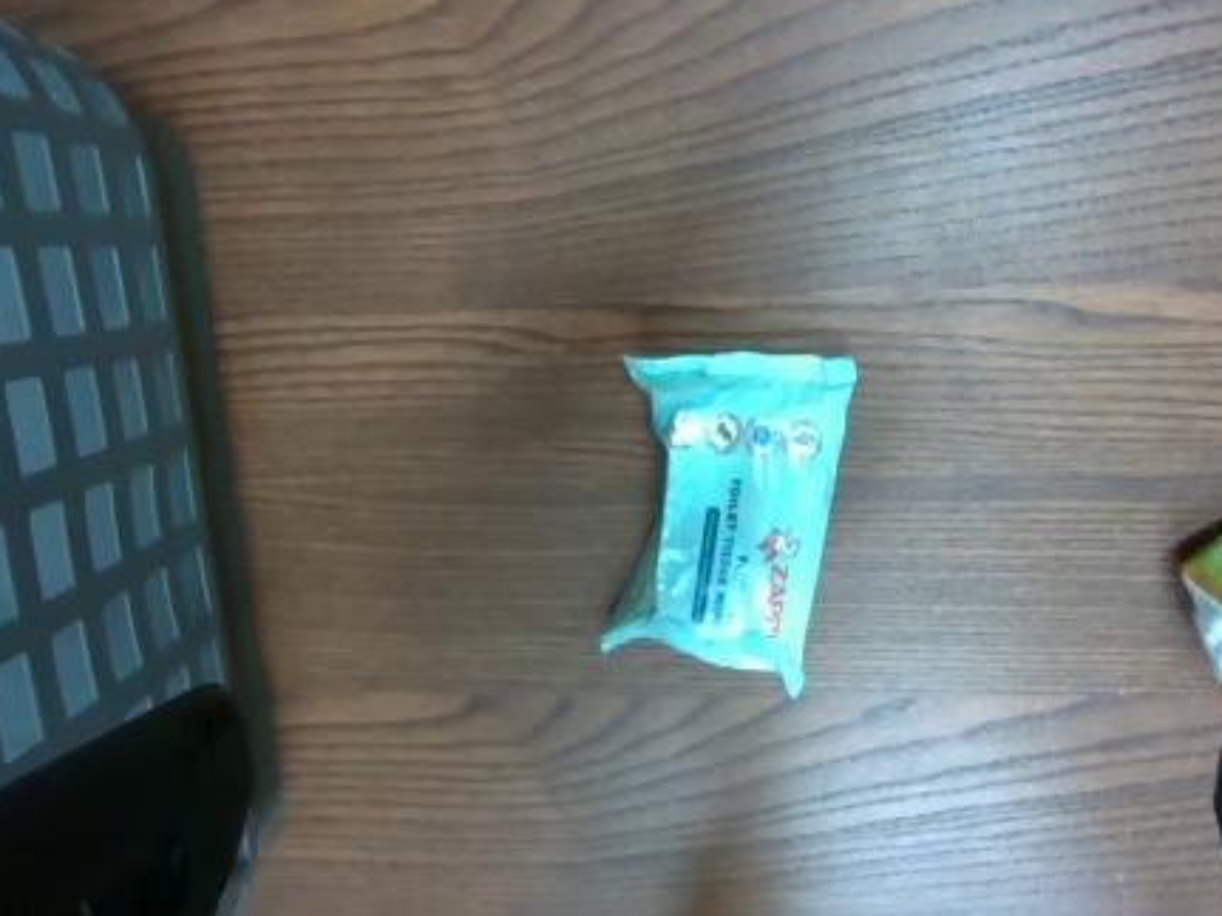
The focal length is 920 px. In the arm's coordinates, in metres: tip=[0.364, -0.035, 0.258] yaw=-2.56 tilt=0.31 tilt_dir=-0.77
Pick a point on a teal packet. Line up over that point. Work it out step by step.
Teal packet: pixel (749, 409)
Where the gripper would land: (767, 399)
Gap right in the picture ≈ -0.006 m
Gap up in the picture ≈ -0.004 m
Picture right, in the arm's axes = (cos(yaw), sin(yaw)) = (cos(-2.56), sin(-2.56)) = (-0.836, -0.549)
Picture up, in the arm's axes = (-sin(yaw), cos(yaw)) = (0.549, -0.836)
Move = gap right × picture right + gap up × picture up = -0.006 × (-0.836, -0.549) + (-0.004) × (0.549, -0.836) = (0.003, 0.007) m
Goal = tip + move = (0.364, -0.035) + (0.003, 0.007) = (0.367, -0.028) m
Distance to move = √(0.003² + 0.007²) = 0.008 m
Already lined up (within 0.02 m)? 0.008 < 0.02, so yes
